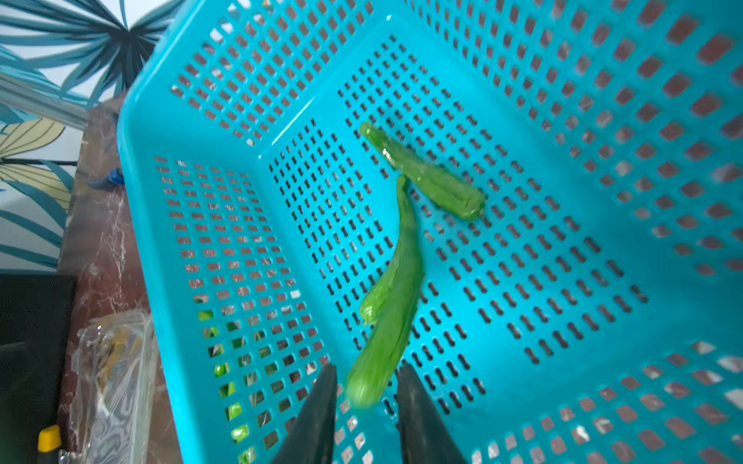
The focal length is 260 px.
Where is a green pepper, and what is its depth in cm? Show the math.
Location: (450, 192)
Endpoints: (372, 144), (482, 212)
Span in pixels = √((482 − 372)² + (212 − 144)²) = 129 px
Physical span ≈ 9.1 cm
Depth = focal length × physical span ÷ span in pixels = 260 × 9.1 ÷ 129 = 18.3 cm
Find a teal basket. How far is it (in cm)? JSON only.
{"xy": [574, 352], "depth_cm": 14.9}
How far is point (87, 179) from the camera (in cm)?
47.1
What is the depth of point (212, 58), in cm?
20.6
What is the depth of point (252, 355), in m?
0.165
